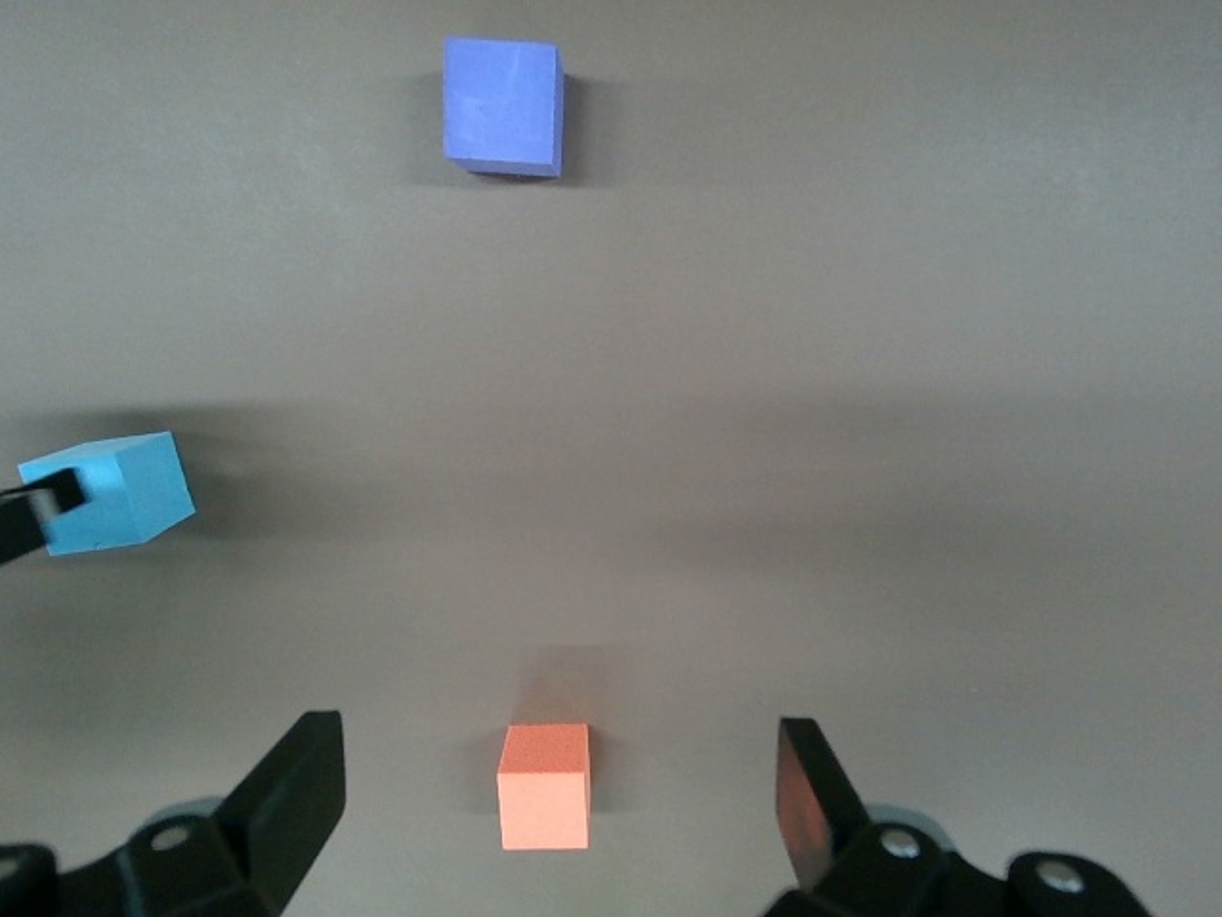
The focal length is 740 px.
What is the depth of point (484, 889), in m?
0.60
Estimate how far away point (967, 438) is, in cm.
50.5
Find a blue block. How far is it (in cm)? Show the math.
Pixel: (503, 85)
Edges: (443, 104), (562, 110)
Size in the image = sqrt((562 - 443)^2 + (110 - 104)^2) = 119 px
Actual size: about 6.3 cm
Distance = focal length * actual size / size in the image = 740 * 6.3 / 119 = 39.2 cm
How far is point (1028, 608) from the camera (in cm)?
53.7
